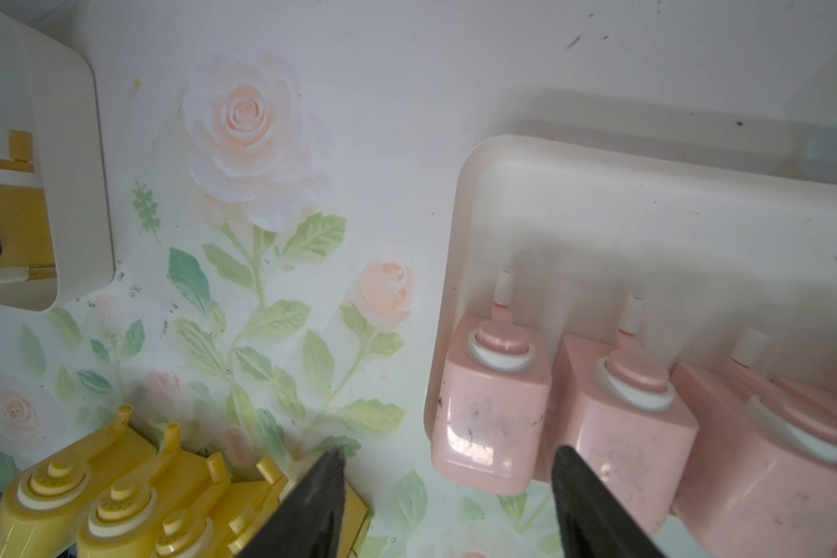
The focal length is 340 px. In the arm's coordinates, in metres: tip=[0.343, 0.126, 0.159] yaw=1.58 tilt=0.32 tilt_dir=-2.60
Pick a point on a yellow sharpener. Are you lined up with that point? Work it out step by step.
Yellow sharpener: pixel (48, 497)
Spot straight below the gripper: (477, 342)
Error right in the picture: about -0.299 m
Error up in the picture: about -0.127 m
Picture right, in the arm's axes = (cos(yaw), sin(yaw)) = (cos(1.58), sin(1.58)) = (-0.009, 1.000)
Picture up, in the arm's axes = (-sin(yaw), cos(yaw)) = (-1.000, -0.009)
Move = error right * picture right + error up * picture up = -0.299 * (-0.009, 1.000) + (-0.127) * (-1.000, -0.009) = (0.130, -0.298) m
New position = tip + move = (0.343, 0.126) + (0.130, -0.298) = (0.473, -0.172) m
Length of the move = sqrt(0.130^2 + (-0.298)^2) = 0.325 m
Lined up (within 0.02 m)? 0.325 >= 0.02, so no
